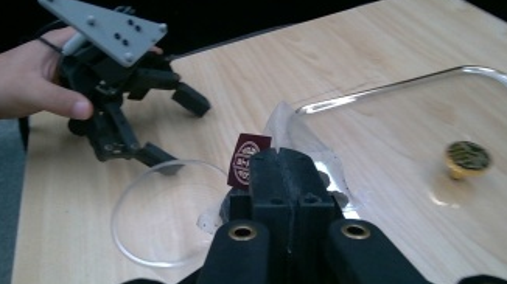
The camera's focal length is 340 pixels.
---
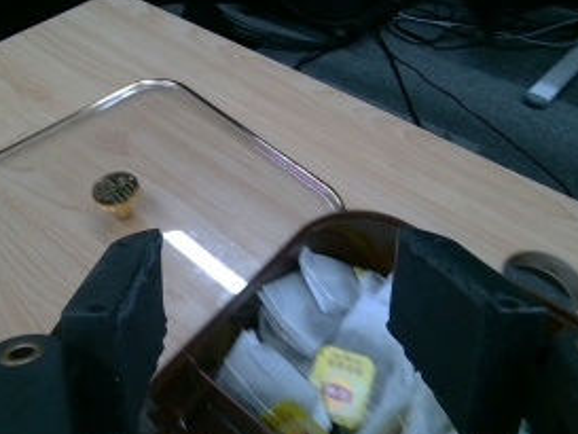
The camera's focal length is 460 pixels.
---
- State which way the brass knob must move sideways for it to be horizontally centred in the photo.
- right
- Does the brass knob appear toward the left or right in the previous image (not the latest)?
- right
